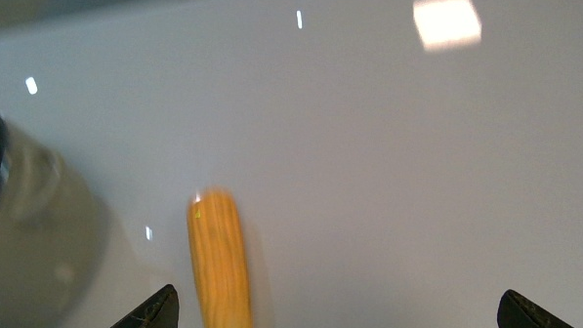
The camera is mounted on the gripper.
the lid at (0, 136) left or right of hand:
Left
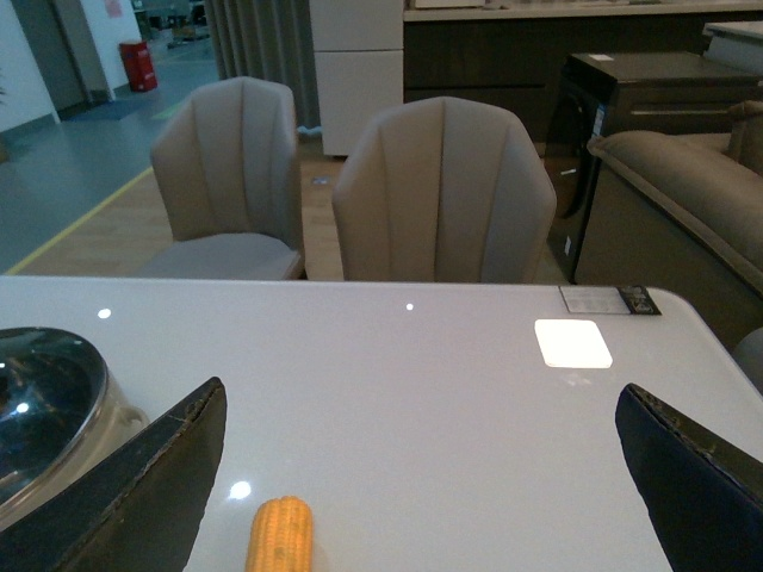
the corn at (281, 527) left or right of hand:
Left
